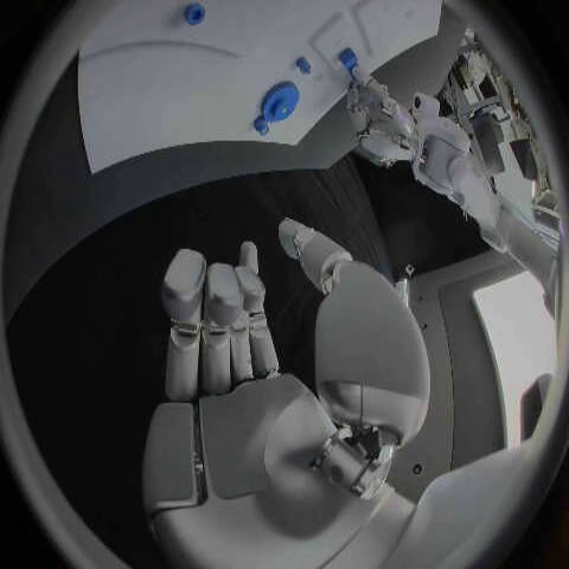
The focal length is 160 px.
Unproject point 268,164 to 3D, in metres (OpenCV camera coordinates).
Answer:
(-0.029, -0.249, 0.370)

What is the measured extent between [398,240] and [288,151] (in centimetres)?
315.3

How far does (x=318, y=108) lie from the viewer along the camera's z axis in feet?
0.772

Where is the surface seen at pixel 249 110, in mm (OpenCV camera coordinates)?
(-42, -197, 173)

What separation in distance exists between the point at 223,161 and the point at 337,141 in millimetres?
425

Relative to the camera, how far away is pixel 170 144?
140mm

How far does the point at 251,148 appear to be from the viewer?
26.7 cm

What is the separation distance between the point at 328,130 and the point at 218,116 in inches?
13.28

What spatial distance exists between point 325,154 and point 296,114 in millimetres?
365

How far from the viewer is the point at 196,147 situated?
0.583 feet

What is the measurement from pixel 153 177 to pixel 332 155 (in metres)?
0.654

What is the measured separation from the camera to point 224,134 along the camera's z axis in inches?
7.46

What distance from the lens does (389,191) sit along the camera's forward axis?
2.275 m

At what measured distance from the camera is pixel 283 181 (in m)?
0.947

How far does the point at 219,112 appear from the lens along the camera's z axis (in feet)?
0.484

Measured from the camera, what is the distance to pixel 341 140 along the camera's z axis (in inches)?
18.15

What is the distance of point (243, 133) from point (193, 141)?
8.5 centimetres

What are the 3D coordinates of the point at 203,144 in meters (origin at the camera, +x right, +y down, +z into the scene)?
(-0.110, -0.161, 0.180)
